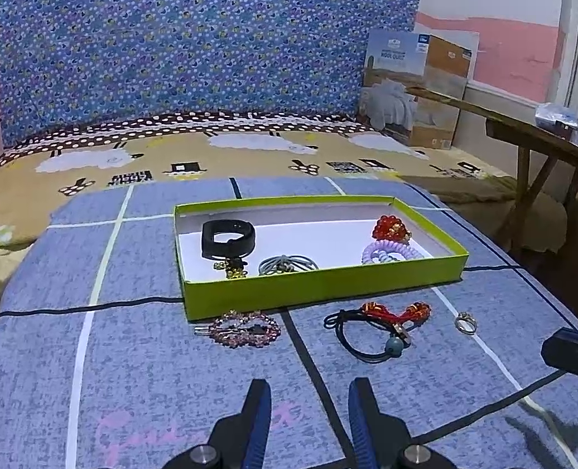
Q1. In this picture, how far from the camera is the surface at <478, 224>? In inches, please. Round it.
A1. The range from the camera to the surface at <478, 224> is 32 in.

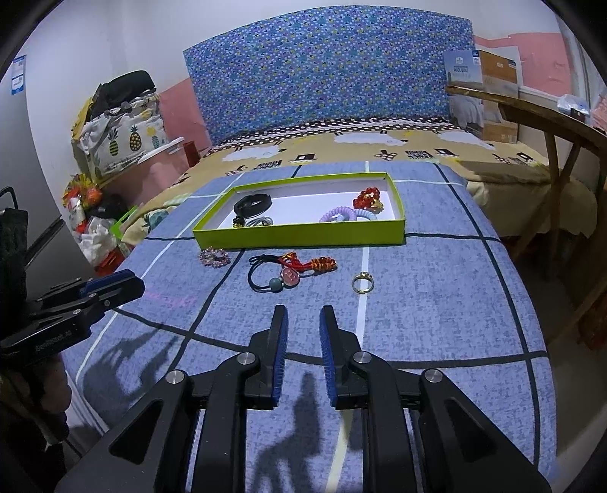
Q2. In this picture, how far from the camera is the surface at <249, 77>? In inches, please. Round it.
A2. The range from the camera to the surface at <249, 77> is 45 in.

